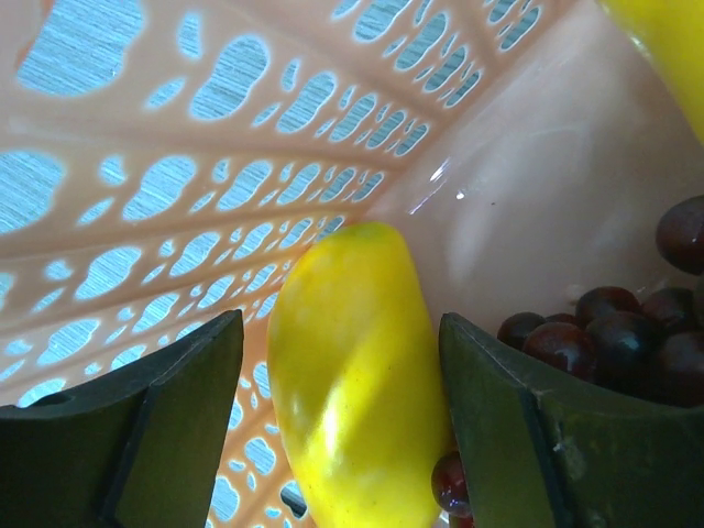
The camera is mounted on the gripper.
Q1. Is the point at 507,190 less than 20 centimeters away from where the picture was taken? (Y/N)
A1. Y

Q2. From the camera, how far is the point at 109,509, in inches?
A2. 2.7 inches

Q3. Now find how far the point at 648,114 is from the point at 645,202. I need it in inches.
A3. 1.1 inches

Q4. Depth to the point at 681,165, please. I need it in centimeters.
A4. 14.0 centimeters

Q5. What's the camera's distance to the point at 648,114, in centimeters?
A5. 14.0 centimeters

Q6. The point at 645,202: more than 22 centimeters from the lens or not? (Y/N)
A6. N

